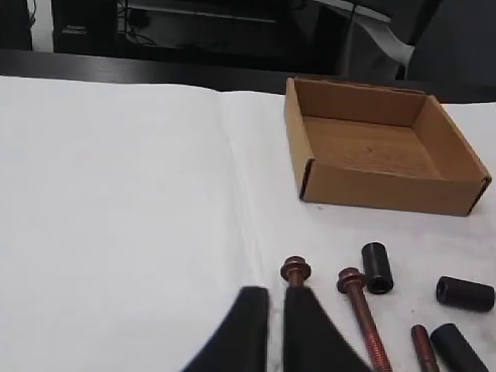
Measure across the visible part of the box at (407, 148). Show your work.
Real size ≈ 16.1 cm
Edge pixels: (288, 138), (477, 155)
Apparent size = sqrt((477 - 288)^2 + (155 - 138)^2) = 190 px
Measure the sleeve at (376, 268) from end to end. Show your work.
Real size ≈ 3.6 cm
Edge pixels: (371, 242), (382, 293)
Apparent size = sqrt((382 - 371)^2 + (293 - 242)^2) = 52 px
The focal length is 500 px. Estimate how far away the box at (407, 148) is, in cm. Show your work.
Depth = focal length * real size / apparent size = 500 * 16.1 / 190 = 42.4 cm
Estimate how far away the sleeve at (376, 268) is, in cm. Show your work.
Depth = focal length * real size / apparent size = 500 * 3.6 / 52 = 34.6 cm
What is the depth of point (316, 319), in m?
0.098
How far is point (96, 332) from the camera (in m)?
0.274
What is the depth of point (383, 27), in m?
1.297
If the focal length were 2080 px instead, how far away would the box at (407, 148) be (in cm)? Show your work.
Depth = focal length * real size / apparent size = 2080 * 16.1 / 190 = 176.3 cm
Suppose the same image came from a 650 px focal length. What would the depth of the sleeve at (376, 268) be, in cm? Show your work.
Depth = focal length * real size / apparent size = 650 * 3.6 / 52 = 45.0 cm
